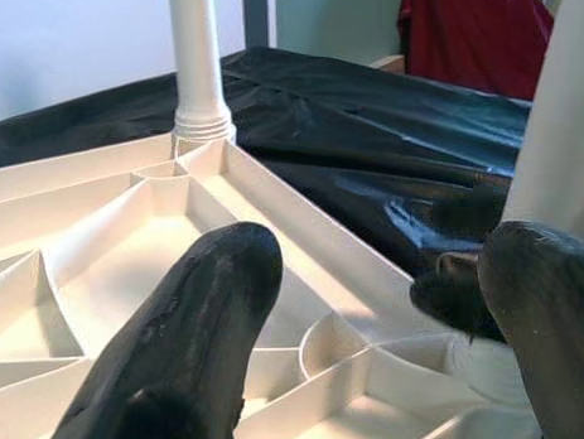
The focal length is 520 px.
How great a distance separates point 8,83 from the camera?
55.4 centimetres

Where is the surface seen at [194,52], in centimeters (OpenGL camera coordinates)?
(-7.5, 13.0, -40.5)

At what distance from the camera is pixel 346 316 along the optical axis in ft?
0.924

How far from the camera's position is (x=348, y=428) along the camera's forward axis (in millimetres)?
219

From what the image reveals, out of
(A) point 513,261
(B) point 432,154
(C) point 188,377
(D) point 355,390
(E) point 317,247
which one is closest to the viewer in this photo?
(C) point 188,377

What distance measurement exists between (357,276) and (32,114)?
445 millimetres

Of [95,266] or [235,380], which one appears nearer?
[235,380]

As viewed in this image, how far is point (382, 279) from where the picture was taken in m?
0.283

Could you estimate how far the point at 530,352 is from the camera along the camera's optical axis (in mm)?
82

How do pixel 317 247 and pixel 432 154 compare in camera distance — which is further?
pixel 432 154

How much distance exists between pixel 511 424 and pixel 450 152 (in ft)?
1.151

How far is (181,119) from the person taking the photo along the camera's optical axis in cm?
43.1

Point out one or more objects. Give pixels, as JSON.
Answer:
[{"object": "red cloth", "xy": [471, 18]}]

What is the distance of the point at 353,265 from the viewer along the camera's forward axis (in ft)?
0.992

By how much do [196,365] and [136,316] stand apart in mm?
12

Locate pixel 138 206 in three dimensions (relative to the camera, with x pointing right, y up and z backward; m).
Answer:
(-0.102, 0.009, -0.353)

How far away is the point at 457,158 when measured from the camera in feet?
1.653
